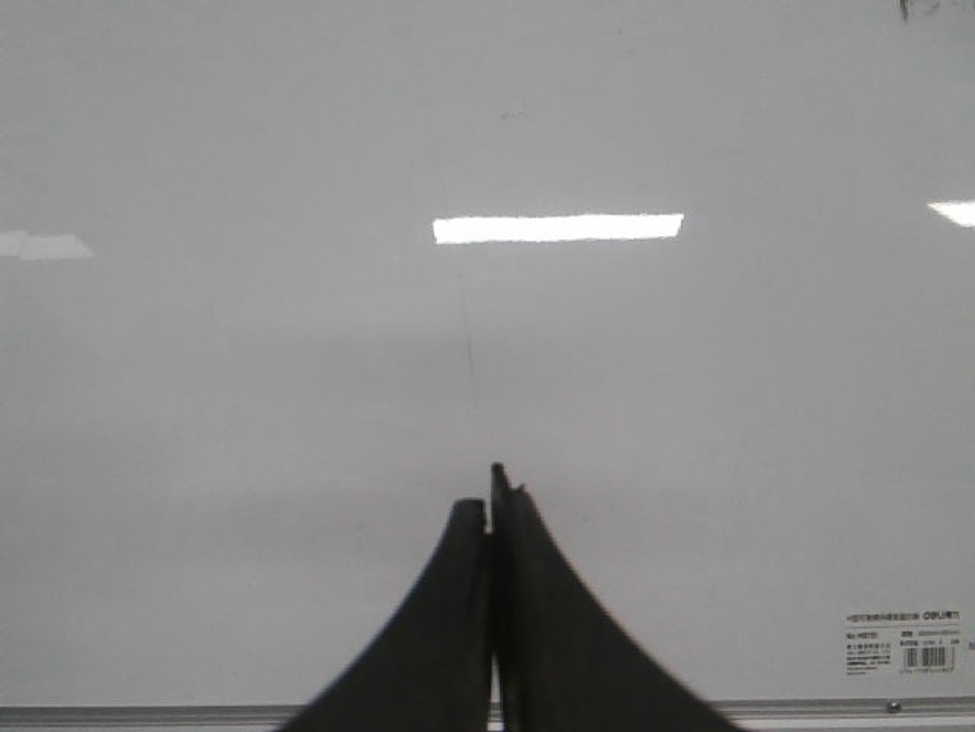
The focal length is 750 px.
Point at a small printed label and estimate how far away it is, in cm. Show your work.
Pixel: (901, 639)
Edges: (909, 612), (910, 675)
Size in the image = √((910 - 909)² + (675 - 612)²) = 63 px
Actual size ≈ 2.8 cm
Distance from the camera = focal length × actual size / size in the image = 750 × 2.8 / 63 = 33.3 cm
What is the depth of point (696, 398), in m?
0.315
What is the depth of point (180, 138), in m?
0.311
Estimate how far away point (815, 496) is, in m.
0.318
